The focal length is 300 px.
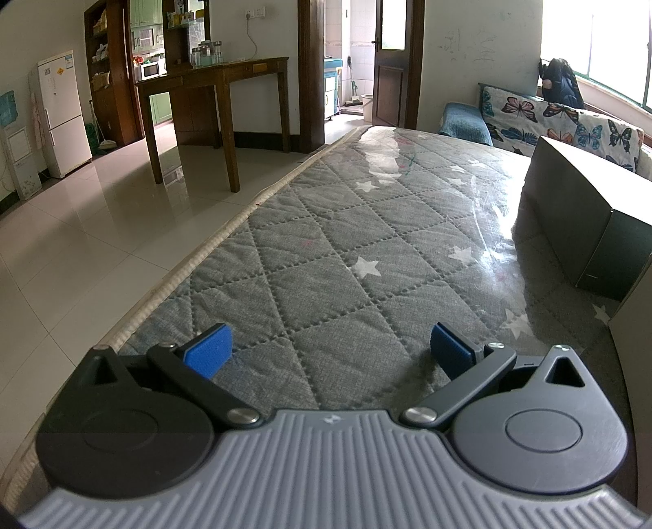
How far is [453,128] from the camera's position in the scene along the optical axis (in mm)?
1076

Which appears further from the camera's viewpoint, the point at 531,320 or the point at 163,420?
the point at 531,320

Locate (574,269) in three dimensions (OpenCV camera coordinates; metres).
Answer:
(0.190, 0.012, 0.183)

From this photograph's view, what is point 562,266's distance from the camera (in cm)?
20.2

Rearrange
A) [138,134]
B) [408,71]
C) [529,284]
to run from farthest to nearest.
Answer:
[138,134]
[408,71]
[529,284]

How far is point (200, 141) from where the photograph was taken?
8.112 ft

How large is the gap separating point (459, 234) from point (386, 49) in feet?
8.60

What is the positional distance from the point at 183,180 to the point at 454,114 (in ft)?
5.78

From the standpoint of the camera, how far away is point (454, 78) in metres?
1.58

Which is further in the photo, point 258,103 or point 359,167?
point 258,103

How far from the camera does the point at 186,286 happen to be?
0.19 m

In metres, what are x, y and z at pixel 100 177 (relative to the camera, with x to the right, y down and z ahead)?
(-2.159, -0.713, 2.157)

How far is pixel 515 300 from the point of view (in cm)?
17.6

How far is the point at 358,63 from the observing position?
11.453 ft

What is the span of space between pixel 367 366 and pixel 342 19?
4300 millimetres

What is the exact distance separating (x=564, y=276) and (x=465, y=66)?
189.2 centimetres

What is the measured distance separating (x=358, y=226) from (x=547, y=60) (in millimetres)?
2000

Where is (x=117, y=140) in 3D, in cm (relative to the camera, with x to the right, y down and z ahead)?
(-262.9, -139.3, 285.4)

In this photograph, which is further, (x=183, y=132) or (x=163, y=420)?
(x=183, y=132)

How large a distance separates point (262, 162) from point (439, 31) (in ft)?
5.08

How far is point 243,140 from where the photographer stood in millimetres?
2355

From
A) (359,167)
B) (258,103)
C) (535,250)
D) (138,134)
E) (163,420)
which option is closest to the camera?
(163,420)

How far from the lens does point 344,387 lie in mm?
134
